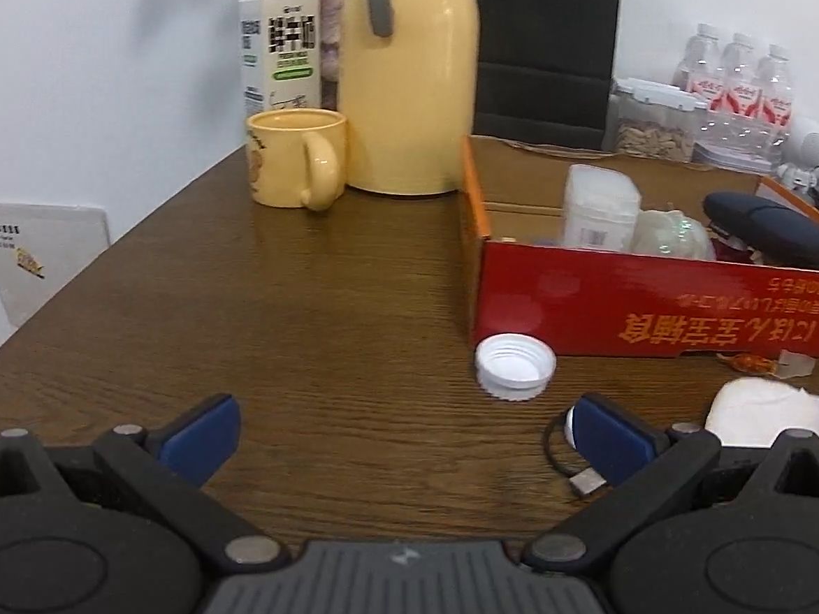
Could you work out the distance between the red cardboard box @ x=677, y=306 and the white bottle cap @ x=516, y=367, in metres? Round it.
0.10 m
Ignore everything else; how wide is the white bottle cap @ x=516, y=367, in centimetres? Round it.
4 cm
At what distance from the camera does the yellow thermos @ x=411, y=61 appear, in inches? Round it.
18 in
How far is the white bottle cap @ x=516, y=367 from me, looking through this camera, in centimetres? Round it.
26 cm
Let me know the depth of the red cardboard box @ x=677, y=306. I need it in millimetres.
271 mm
